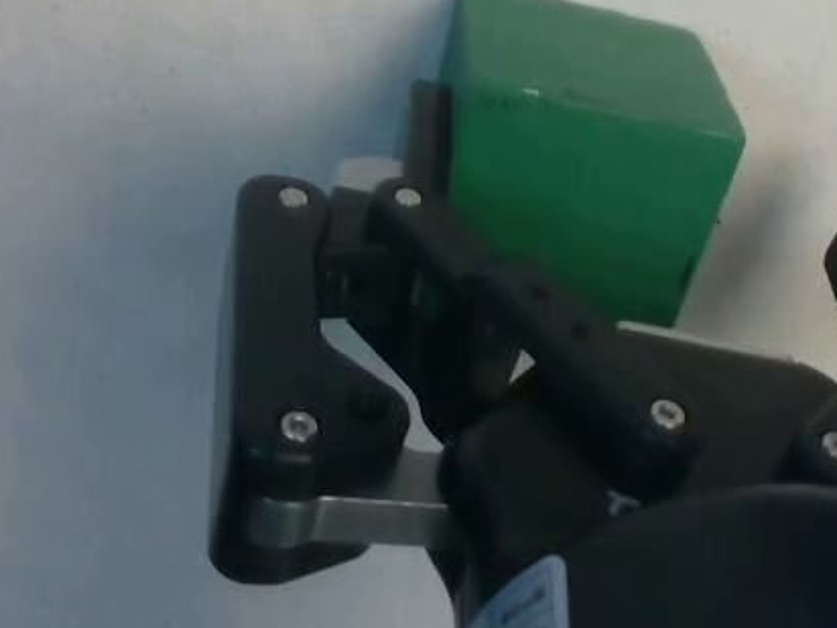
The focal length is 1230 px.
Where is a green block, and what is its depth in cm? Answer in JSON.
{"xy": [598, 137], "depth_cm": 20.9}
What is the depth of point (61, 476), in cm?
31.6
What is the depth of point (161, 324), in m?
0.29
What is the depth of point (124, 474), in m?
0.32
